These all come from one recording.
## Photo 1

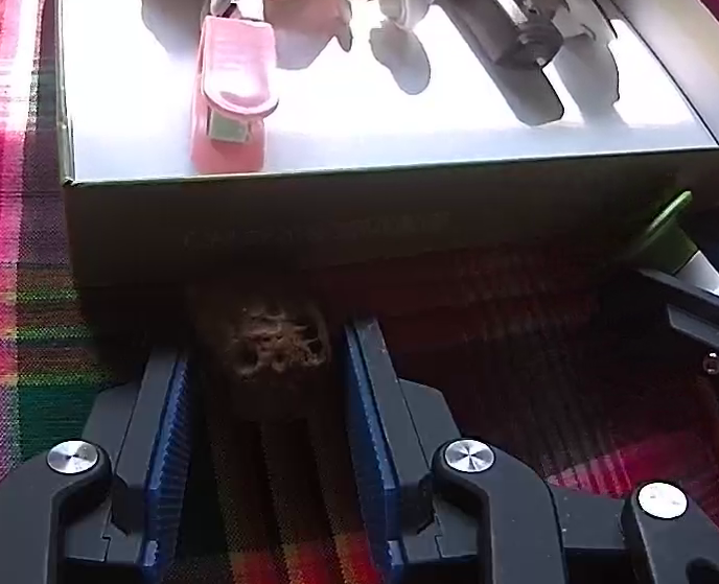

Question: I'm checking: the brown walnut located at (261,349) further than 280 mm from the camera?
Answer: No

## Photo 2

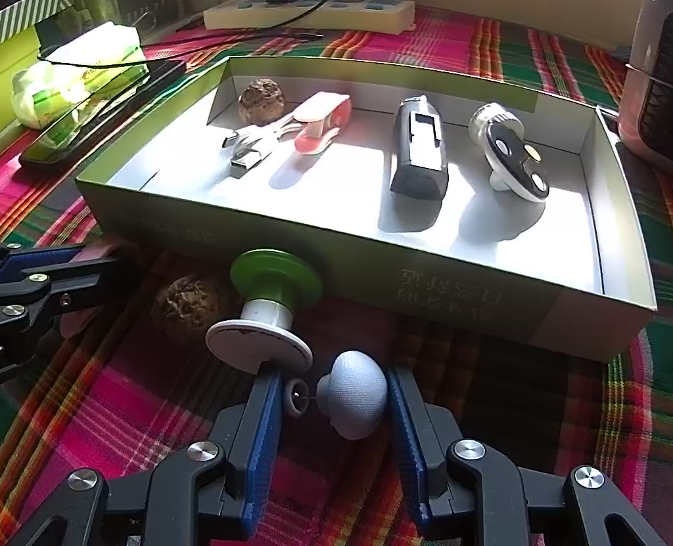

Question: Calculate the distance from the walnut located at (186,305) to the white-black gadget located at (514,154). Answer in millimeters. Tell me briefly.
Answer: 157 mm or so.

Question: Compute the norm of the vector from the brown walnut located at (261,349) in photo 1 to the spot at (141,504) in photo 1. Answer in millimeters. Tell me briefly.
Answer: About 43 mm, straight-line.

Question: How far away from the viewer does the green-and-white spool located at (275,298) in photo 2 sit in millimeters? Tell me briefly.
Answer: Somewhere near 127 mm.

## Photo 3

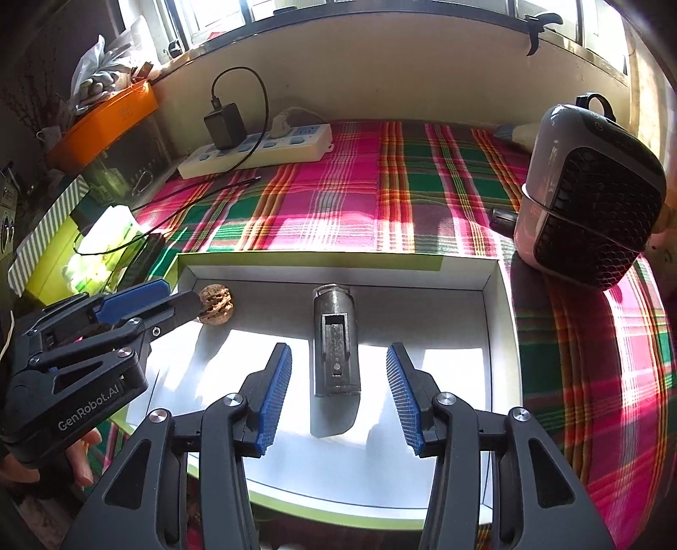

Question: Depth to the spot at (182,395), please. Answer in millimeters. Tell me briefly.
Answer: The spot at (182,395) sits about 154 mm away.

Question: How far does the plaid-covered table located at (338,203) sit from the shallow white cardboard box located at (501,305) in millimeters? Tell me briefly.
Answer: Around 172 mm.

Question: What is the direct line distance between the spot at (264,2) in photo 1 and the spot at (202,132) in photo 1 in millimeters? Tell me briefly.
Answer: I'd say 72 mm.

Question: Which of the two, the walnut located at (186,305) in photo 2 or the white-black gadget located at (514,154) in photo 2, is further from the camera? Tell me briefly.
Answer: Probably the white-black gadget.

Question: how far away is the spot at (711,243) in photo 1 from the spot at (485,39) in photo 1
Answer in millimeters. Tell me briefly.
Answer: Roughly 100 mm.

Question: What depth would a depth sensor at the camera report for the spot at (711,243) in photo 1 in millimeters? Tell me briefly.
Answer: Estimated at 170 mm.

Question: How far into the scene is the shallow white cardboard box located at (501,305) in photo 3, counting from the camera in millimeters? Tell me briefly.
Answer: Around 131 mm.

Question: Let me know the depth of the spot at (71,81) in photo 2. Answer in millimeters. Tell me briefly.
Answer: It's roughly 288 mm from the lens.

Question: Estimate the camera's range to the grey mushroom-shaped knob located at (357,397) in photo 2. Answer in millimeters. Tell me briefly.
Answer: Estimated at 104 mm.

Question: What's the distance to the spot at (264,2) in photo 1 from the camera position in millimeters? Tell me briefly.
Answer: About 189 mm.

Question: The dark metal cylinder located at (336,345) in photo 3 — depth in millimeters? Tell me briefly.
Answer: I'd say 141 mm.

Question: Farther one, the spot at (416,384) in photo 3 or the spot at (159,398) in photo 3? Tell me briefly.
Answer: The spot at (159,398) in photo 3, I'd say.

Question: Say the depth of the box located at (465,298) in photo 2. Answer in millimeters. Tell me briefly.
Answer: It's about 128 mm away.

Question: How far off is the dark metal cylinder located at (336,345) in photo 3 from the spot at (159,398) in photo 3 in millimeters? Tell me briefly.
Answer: I'd say 148 mm.

